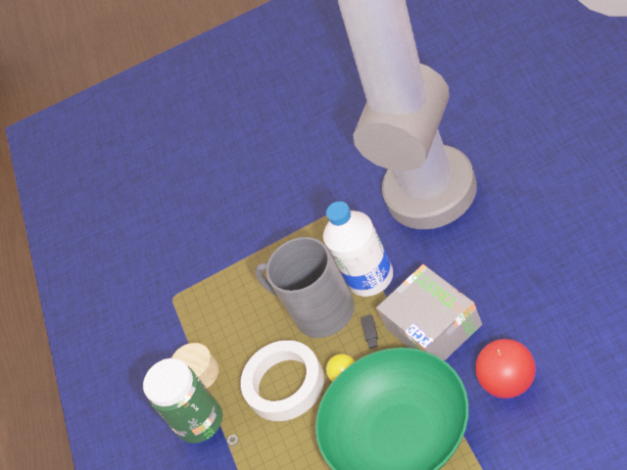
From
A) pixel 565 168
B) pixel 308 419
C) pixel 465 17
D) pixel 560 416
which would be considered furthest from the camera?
pixel 465 17

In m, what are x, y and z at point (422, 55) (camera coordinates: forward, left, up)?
(1.918, -0.171, 0.281)

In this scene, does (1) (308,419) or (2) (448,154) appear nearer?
(1) (308,419)

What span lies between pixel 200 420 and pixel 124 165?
0.557 meters

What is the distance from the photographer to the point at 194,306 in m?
1.761

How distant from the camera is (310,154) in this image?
1869 millimetres

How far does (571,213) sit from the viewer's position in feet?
5.415

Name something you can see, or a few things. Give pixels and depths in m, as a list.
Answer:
- USB stick (369,331): 1.630 m

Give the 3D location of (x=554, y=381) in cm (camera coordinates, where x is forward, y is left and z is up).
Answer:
(151.0, -29.7, -18.0)

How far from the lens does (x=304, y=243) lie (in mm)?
1630

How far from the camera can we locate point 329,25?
79.82 inches

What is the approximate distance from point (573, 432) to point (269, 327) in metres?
0.451

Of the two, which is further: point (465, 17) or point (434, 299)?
point (465, 17)

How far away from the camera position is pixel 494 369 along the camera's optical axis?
1474 mm

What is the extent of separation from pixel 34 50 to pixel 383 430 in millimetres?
2459

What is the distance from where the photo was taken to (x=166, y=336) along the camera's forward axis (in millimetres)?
1746

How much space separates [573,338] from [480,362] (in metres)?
0.134

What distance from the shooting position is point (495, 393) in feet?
4.878
